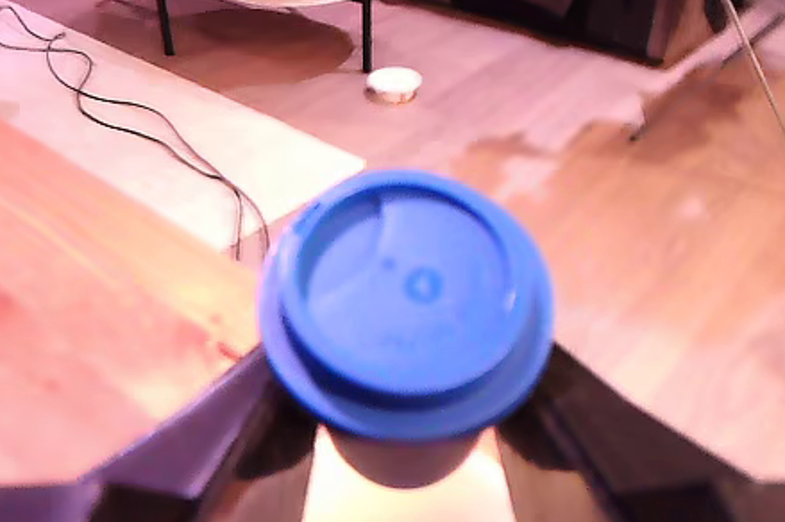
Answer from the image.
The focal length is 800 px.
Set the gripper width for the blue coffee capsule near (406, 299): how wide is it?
3.6 cm
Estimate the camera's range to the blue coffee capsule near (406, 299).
9.6 cm
